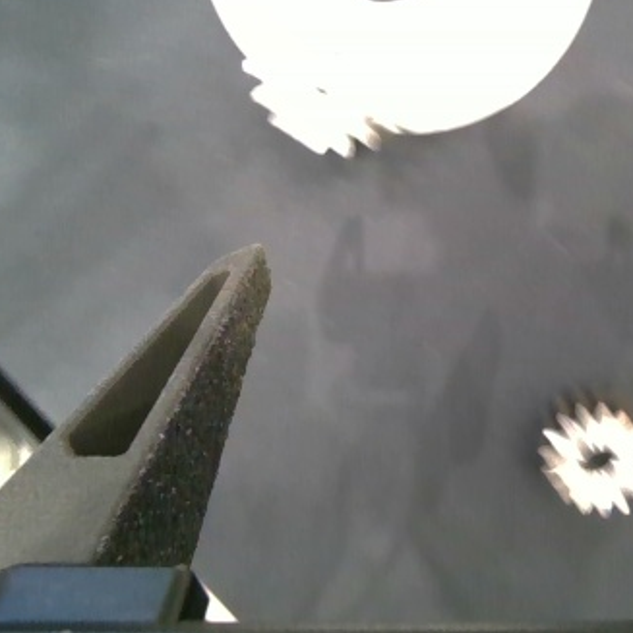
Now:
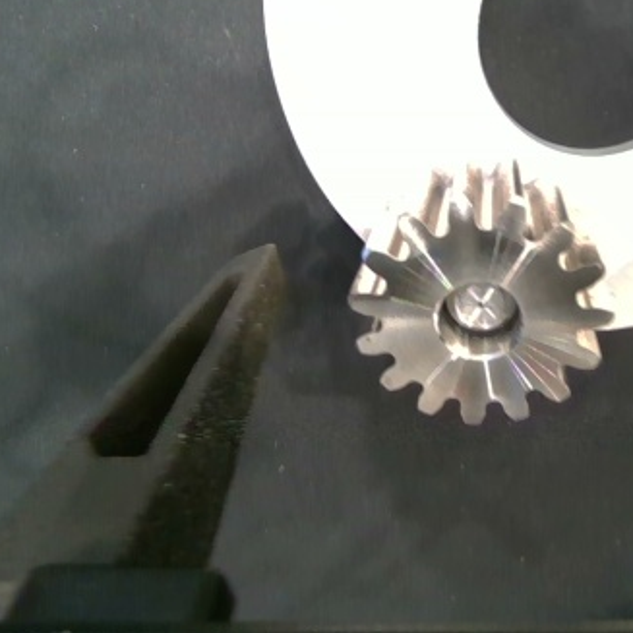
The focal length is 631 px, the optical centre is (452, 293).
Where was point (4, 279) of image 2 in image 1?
[65, 159]
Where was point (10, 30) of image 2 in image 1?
out of view
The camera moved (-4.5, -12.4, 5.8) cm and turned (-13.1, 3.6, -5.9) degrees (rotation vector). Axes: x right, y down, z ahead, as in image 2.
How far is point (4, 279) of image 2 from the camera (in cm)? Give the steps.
In image 1: (65, 159)
Lens distortion: small
With the camera's turn undone = (65, 159) rotated by (13.1, -3.6, 5.9) degrees = (-4, -61)
Shift in y = -61 − 279 = -340 px
Pixels from centre = -61 − 293 = -354 px
Depth = (focal length × move down − pixels from centre × move ahead) / shift = (631 × (-12.4) − (-354) × 5.8) / (-340) = (-7824.4 − (-2053.2)) / (-340) = -5771.2 / (-340) = 17.0 cm
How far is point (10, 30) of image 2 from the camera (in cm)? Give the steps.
In image 1: out of view, so can't triangulate
Depth ≈ 13.9 cm
